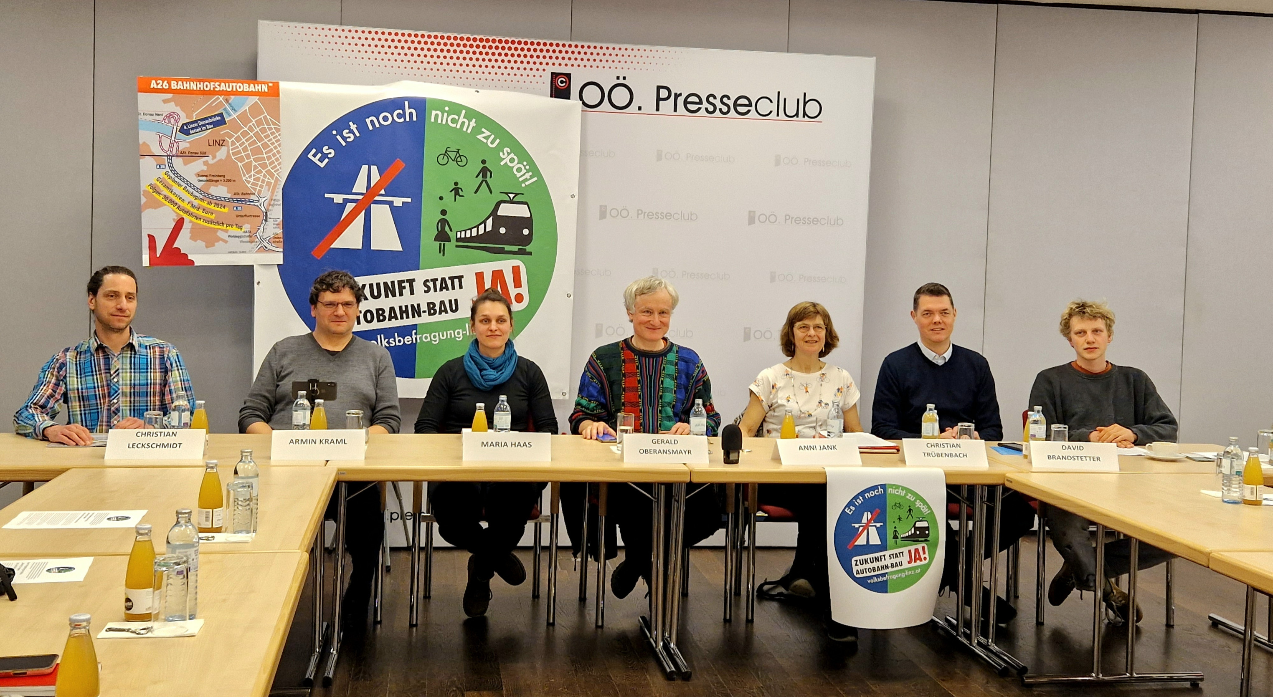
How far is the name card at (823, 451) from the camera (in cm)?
319.1
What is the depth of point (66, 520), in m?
2.164
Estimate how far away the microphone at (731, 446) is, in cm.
312.3
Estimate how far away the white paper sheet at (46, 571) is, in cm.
178.0
